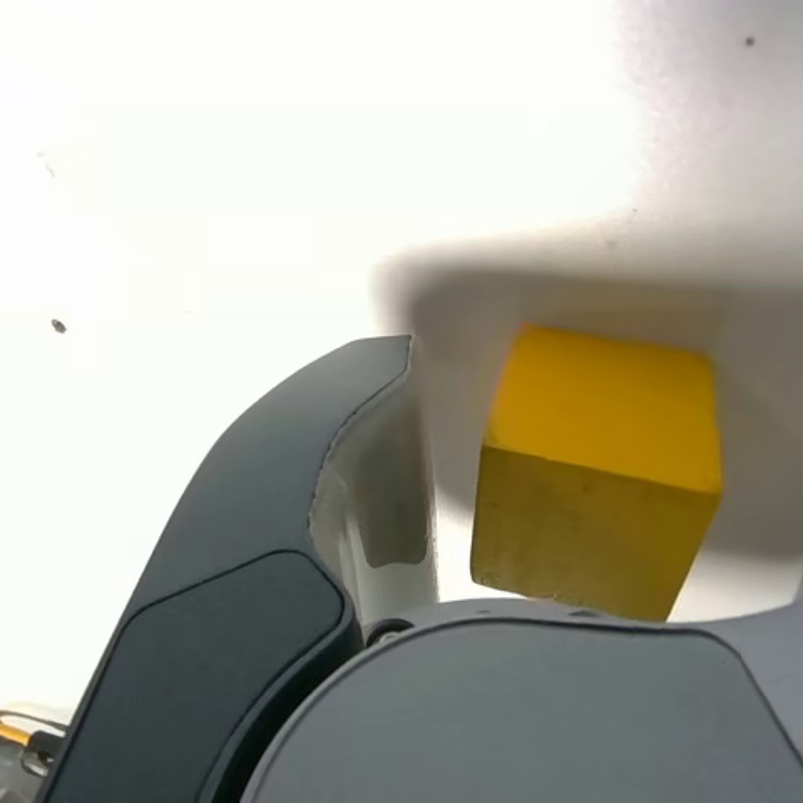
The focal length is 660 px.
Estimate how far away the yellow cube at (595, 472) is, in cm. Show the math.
True span ≈ 3.9 cm
Edges: (483, 452), (720, 495)
Span in the image = √((720 - 483)² + (495 - 452)²) = 241 px
Depth = focal length × true span / span in the image = 660 × 3.9 / 241 = 10.7 cm
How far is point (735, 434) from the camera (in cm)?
14.4
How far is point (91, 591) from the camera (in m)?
0.298
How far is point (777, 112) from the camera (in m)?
0.104
